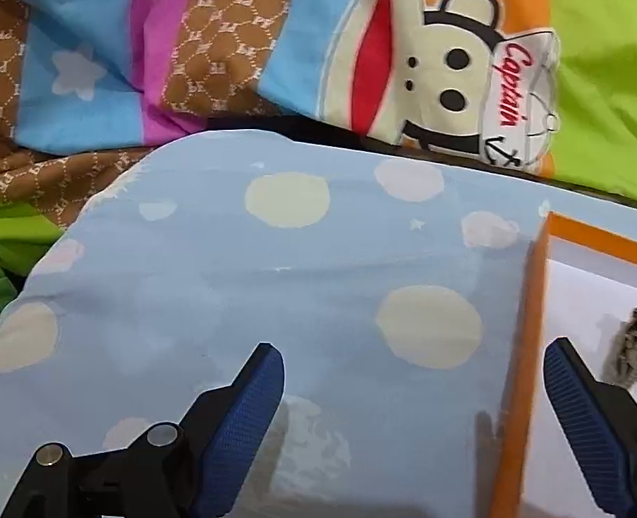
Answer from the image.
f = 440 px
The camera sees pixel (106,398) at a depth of 158 mm.
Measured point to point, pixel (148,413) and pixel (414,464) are 103 mm apart.
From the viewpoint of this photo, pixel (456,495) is 135 mm away.
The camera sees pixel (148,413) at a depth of 156 mm.
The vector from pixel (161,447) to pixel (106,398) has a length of 100 mm.
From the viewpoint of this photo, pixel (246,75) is 352 mm away.
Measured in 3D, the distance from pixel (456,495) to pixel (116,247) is 200 mm.
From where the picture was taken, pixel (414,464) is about 145 mm away.
